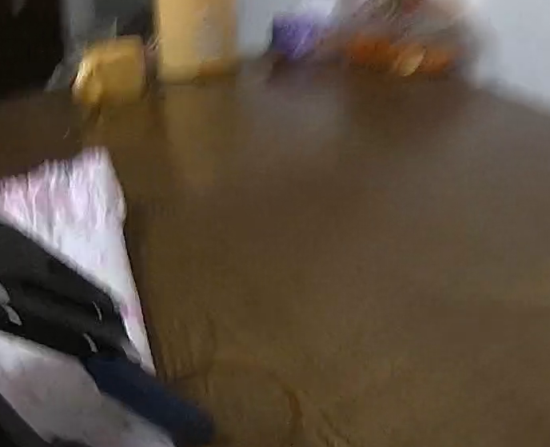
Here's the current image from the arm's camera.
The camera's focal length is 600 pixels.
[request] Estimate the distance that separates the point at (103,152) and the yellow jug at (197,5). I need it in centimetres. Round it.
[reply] approximately 43 cm
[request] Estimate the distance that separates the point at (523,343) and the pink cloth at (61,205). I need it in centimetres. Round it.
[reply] approximately 36 cm
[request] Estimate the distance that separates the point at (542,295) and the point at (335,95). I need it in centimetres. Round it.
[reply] approximately 54 cm
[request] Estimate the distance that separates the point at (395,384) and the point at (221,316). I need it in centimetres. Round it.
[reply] approximately 11 cm
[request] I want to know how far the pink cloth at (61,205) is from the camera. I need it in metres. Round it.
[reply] approximately 0.47 m
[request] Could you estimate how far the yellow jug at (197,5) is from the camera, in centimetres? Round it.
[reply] approximately 97 cm
